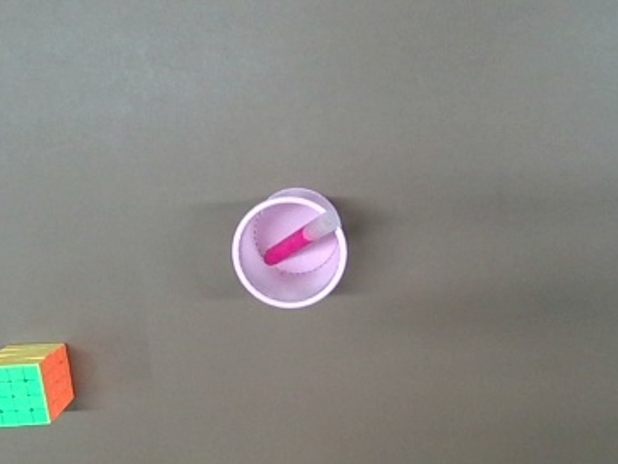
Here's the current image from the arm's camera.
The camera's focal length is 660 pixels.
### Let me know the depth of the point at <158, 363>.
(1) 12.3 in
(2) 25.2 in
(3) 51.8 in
2

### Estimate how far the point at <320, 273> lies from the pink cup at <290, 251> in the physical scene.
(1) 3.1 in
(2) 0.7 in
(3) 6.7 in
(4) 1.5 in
4

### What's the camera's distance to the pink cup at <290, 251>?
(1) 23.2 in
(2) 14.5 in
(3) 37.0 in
1

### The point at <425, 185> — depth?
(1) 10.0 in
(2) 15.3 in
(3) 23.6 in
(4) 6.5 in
3

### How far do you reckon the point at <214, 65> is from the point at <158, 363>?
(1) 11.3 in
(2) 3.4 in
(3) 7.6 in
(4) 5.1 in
1

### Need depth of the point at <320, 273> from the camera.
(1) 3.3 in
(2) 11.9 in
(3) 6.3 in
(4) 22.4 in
4

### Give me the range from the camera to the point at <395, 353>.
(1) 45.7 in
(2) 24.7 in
2

